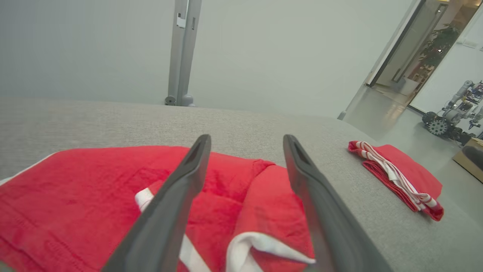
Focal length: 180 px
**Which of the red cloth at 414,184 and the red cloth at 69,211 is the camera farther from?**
the red cloth at 414,184

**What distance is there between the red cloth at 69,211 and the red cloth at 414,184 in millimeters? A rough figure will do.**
513 millimeters

